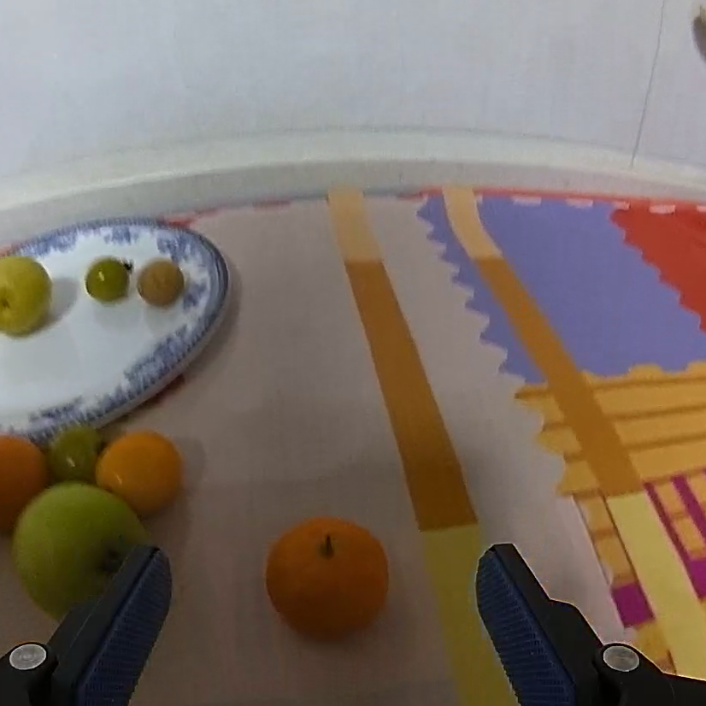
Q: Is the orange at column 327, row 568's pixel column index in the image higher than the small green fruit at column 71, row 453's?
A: yes
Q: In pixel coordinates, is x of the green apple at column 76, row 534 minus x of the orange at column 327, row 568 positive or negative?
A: negative
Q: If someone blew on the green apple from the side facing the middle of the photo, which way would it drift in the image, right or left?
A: left
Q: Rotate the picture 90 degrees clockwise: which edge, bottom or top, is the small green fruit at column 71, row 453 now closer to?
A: top
